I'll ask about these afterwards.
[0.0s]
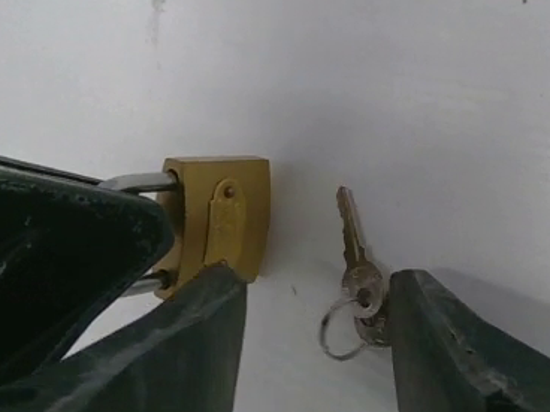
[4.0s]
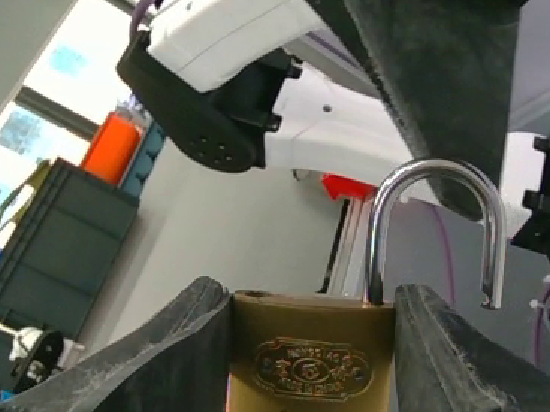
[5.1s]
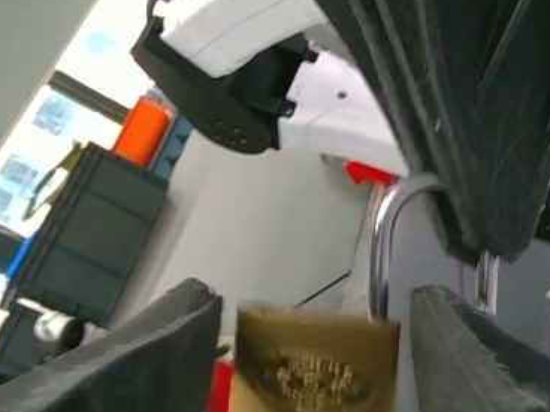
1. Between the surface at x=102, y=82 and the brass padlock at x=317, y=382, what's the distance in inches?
Roughly 111.2 inches
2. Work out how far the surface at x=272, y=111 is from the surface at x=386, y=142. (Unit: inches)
Roughly 3.3 inches
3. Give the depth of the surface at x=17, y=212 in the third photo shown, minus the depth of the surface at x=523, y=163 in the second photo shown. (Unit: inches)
83.2 inches
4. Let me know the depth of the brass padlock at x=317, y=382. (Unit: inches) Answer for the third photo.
Roughly 5.6 inches
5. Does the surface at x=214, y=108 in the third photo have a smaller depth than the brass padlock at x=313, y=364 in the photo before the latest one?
Nope
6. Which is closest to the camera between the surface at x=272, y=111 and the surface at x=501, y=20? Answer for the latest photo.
The surface at x=501, y=20
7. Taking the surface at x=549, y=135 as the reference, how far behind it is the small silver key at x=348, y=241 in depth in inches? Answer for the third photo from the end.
Roughly 1.3 inches
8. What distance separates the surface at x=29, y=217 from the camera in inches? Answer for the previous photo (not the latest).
Roughly 85.8 inches
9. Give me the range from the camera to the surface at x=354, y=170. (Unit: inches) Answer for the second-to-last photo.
Roughly 18.5 inches
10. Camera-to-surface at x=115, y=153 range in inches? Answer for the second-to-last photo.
Roughly 100.4 inches
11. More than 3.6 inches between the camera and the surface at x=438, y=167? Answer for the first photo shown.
Yep
